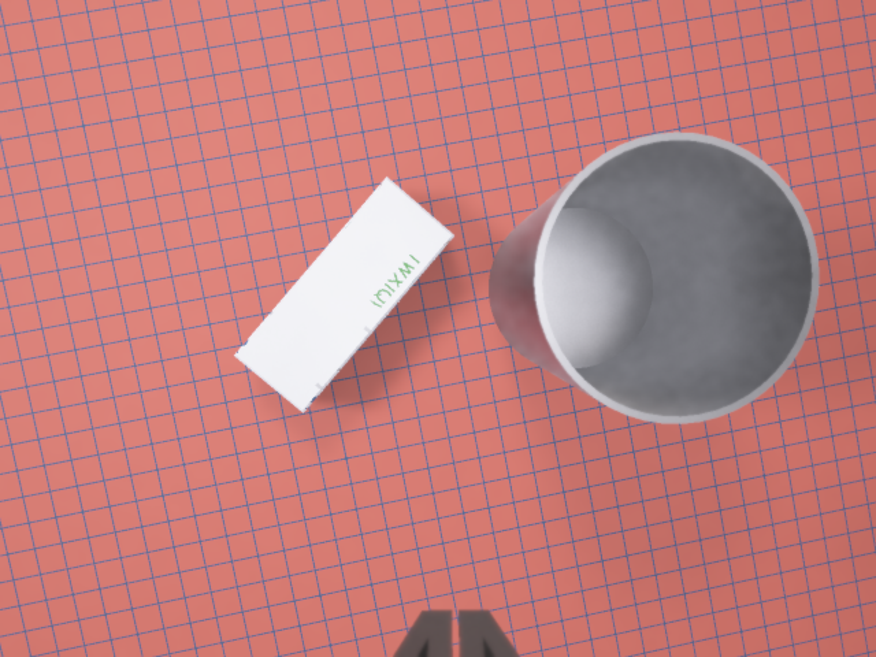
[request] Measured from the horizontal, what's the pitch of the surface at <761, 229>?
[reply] 89°
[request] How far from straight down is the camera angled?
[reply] 4°
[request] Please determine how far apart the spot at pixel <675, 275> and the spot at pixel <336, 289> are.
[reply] 11.7 cm
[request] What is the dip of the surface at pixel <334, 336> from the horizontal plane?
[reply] 0°
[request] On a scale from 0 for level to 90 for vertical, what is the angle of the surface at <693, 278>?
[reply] 89°
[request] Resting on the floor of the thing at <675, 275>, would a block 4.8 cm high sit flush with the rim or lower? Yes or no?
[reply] yes
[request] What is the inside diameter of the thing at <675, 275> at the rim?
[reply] 6.5 cm
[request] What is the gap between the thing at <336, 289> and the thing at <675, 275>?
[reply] 1.8 cm
